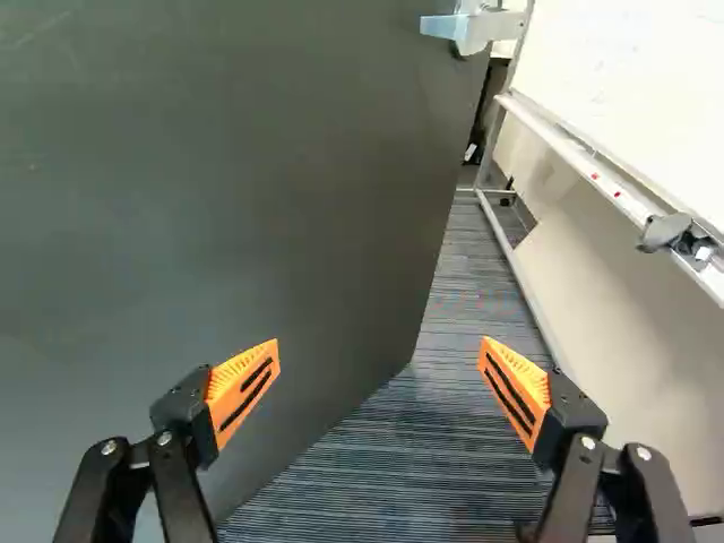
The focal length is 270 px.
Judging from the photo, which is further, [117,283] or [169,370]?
[169,370]

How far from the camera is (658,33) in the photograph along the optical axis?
638 mm

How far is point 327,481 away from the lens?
81.7 cm

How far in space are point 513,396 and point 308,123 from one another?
328 mm

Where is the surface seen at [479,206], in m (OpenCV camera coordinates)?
(0.778, -0.564, 1.948)

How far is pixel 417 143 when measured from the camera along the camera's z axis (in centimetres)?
43.7

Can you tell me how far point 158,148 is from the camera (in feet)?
0.769

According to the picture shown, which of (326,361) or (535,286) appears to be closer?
(326,361)

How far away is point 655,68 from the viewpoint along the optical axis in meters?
0.652

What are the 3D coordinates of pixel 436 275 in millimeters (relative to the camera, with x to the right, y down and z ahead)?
(344, -47, 1441)

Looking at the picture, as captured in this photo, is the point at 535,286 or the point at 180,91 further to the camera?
the point at 535,286

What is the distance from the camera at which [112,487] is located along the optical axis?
88 millimetres

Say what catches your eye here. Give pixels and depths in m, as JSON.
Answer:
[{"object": "metal handle", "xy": [475, 25], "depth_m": 0.301}]

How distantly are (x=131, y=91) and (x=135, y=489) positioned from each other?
26.9 centimetres

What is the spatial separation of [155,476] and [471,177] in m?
2.574

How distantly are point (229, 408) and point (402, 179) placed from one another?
426 mm

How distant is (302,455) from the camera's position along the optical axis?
0.861 m

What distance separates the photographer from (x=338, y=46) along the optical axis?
11.07 inches
